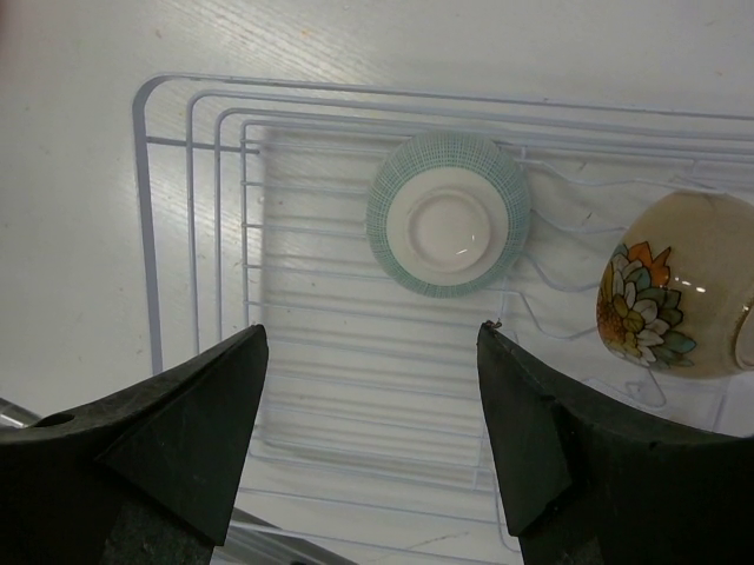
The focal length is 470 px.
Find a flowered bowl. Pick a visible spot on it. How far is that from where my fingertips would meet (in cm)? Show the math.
Where the fingertips would meet: at (369, 337), depth ~ 14.9 cm
Flowered bowl: at (676, 287), depth ~ 23.2 cm
Forward = object depth - fingertip depth = 23.2 - 14.9 = 8.3 cm
Right of the fingertips ~ 15.2 cm
Down from the fingertips ~ -1.5 cm
Straight-line distance = sqrt(forward**2 + right**2 + down**2) = sqrt(8.3**2 + 15.2**2 + (-1.5)**2) = 17.4 cm
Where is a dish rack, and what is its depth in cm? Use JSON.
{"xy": [370, 467], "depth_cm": 40.4}
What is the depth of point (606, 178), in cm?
32.2
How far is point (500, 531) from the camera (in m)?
0.403
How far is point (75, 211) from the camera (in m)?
0.370
